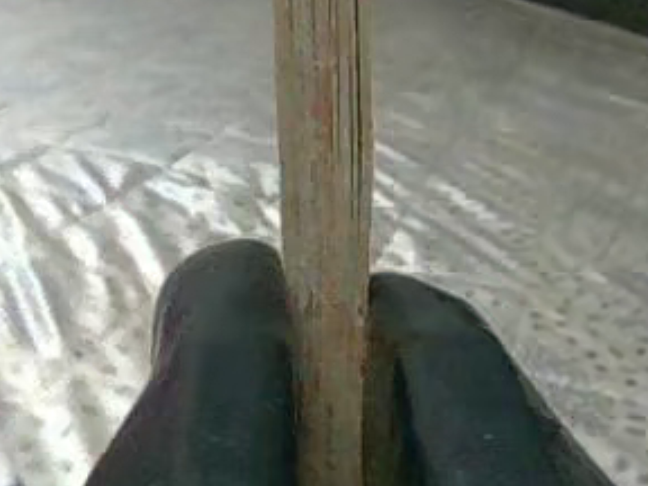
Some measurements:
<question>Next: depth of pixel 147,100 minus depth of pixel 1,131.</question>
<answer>0.124 m.</answer>
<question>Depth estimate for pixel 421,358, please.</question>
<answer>0.076 m.</answer>
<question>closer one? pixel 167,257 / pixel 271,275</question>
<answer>Pixel 271,275.</answer>
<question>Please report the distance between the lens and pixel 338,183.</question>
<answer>0.089 m.</answer>
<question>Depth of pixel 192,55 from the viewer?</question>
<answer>1.060 m.</answer>
